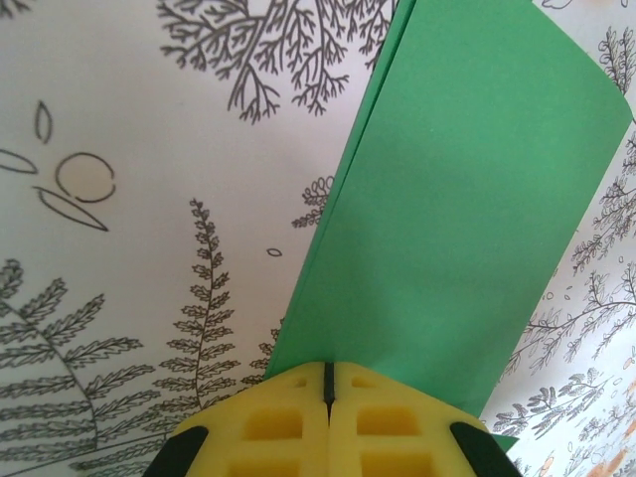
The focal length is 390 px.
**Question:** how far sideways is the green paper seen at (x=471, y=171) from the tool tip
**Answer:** About 3.5cm to the right, I think.

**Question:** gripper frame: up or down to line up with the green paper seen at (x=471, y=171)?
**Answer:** Move up.

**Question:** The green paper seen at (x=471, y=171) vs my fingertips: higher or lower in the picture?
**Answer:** In the picture, the green paper seen at (x=471, y=171) appears higher than the fingertips.

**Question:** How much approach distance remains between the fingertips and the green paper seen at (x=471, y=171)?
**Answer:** 2.3cm ahead.

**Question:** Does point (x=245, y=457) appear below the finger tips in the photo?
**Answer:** Yes.

